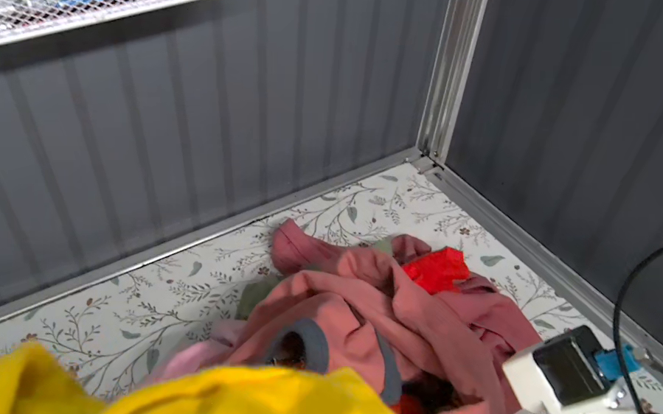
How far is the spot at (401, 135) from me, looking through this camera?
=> Around 866 mm.
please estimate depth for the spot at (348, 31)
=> Around 671 mm.
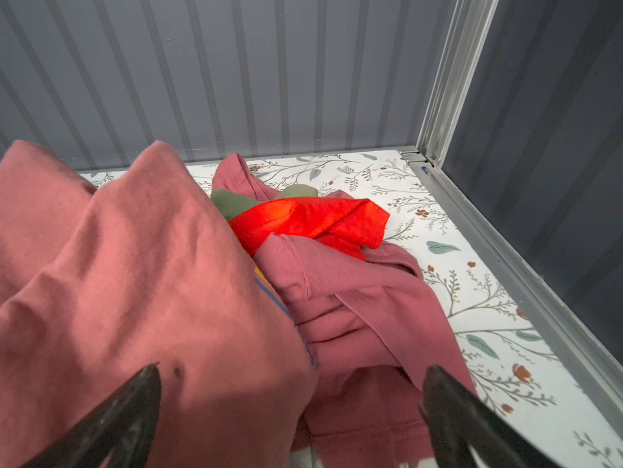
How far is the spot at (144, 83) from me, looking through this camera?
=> Around 368 mm.
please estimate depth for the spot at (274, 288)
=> Around 162 mm.
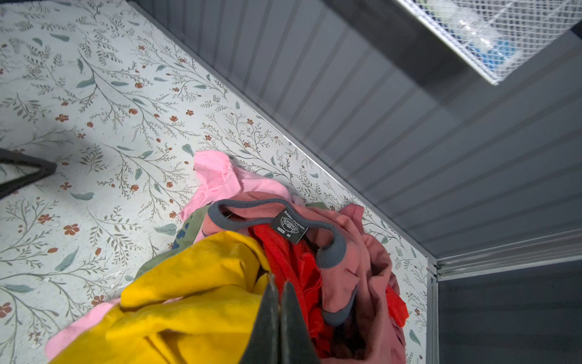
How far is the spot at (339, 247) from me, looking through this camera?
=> Around 270 mm.
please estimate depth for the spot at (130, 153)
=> Around 376 mm.
